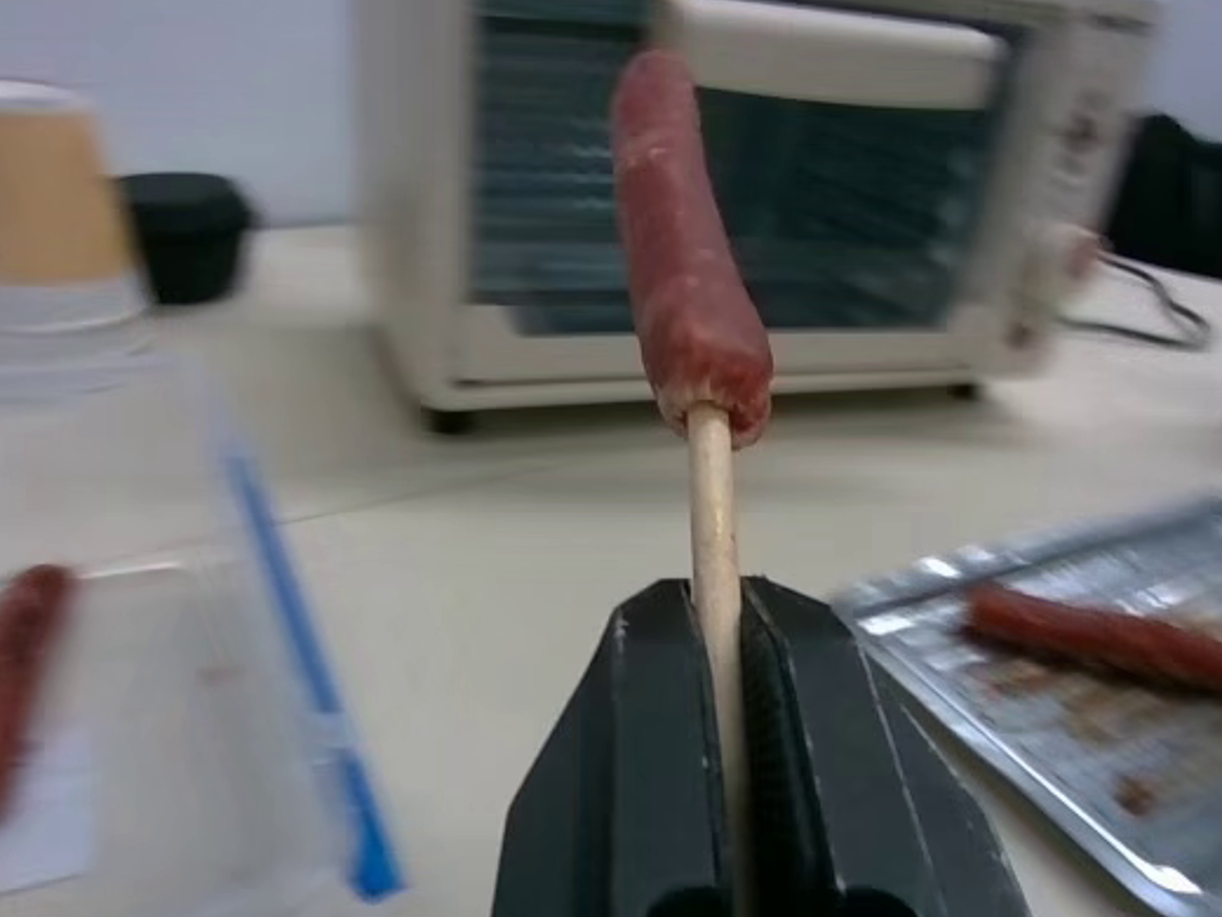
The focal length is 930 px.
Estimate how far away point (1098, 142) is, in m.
0.43
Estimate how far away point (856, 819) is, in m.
0.06
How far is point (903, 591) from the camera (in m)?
0.33
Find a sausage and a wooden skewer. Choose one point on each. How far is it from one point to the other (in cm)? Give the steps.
Sausage: pixel (706, 351), depth ≈ 11.4 cm
Wooden skewer: pixel (710, 454), depth ≈ 11.2 cm
Offset across the image ≈ 1.3 cm
Depth offset = 11.4 − 11.2 = 0.2 cm
Straight-line distance = √(offset across the image² + depth offset²) = √(1.3² + 0.2²) = 1.3 cm
